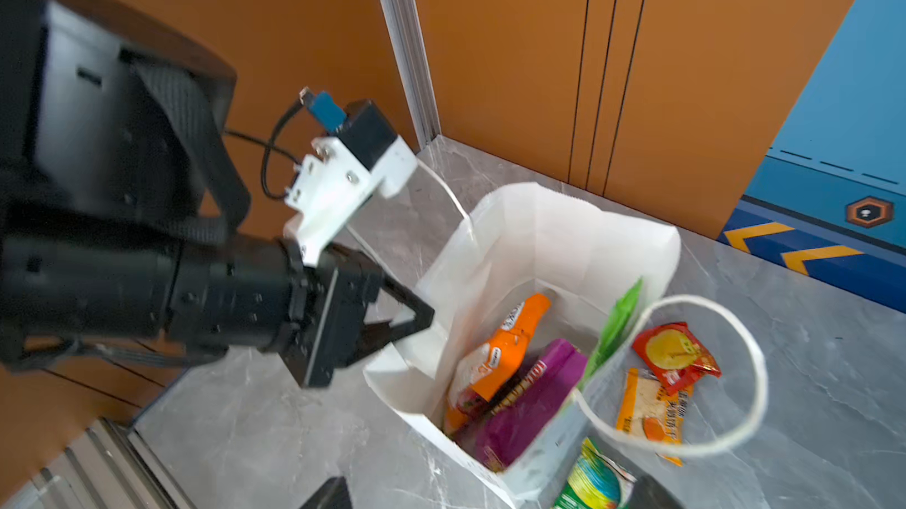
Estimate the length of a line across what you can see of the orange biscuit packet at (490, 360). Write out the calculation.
True size ≈ 4.4 cm
Edges: (475, 348), (511, 377)
Size in the image = √((511 - 475)² + (377 - 348)²) = 46 px
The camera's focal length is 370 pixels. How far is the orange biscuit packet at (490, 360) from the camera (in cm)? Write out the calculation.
Depth = focal length × true size / size in the image = 370 × 4.4 / 46 = 35.4 cm
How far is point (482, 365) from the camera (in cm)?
35.7
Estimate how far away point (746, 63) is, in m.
0.45
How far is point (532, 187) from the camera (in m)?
0.32
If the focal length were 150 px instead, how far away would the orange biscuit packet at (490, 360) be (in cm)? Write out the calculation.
Depth = focal length × true size / size in the image = 150 × 4.4 / 46 = 14.3 cm
